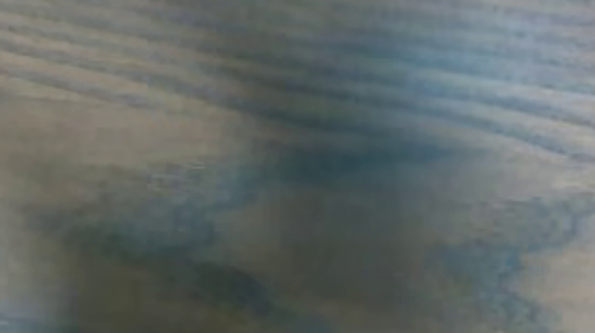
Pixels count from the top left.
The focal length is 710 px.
Depth to the spot at pixel [503, 254], please. Give it in m. Return JSON. Answer: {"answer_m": 0.207}
Depth to the spot at pixel [474, 120], please. Give it in m. Return JSON. Answer: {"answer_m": 0.217}
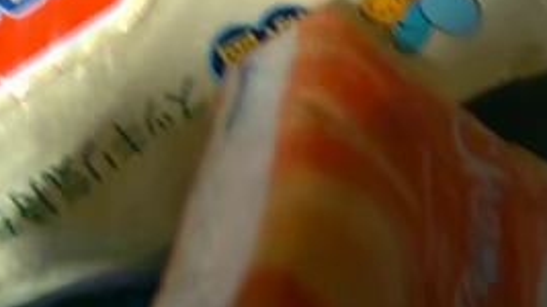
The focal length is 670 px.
Depth to the spot at pixel [187, 158], please. Give it in m. Return JSON. Answer: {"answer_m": 0.112}
Depth to the spot at pixel [33, 228], please. Give it in m. Return JSON. Answer: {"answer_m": 0.113}
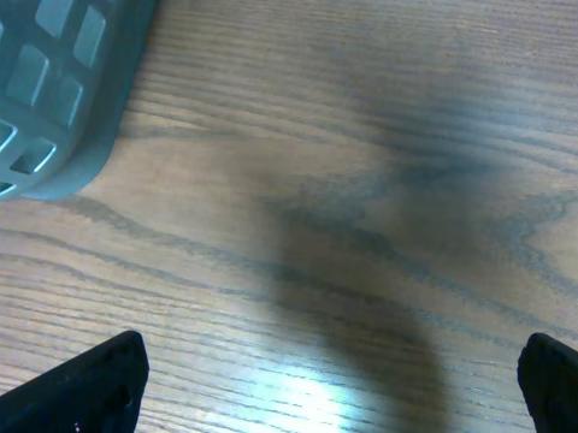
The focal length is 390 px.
Depth to the spot at pixel [378, 30], please. Give it in m. Return JSON. Answer: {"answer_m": 0.215}
Depth to the spot at pixel [337, 92], please. Give it in m. Return JSON. Answer: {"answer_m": 0.213}
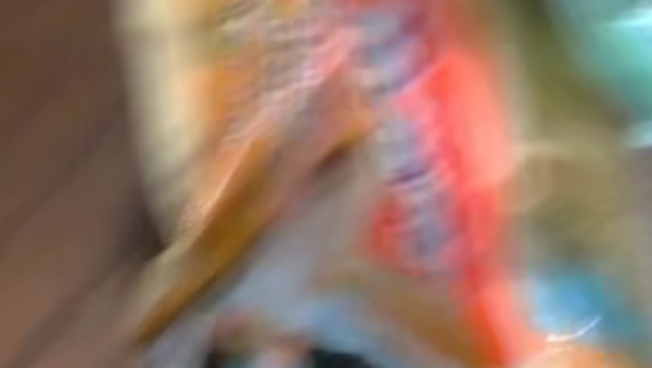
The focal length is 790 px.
Depth to the spot at pixel [71, 226], please. Give it in m. Return JSON. Answer: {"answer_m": 0.198}
Depth to the spot at pixel [168, 23], please. Give it in m. Return JSON. Answer: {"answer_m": 0.160}
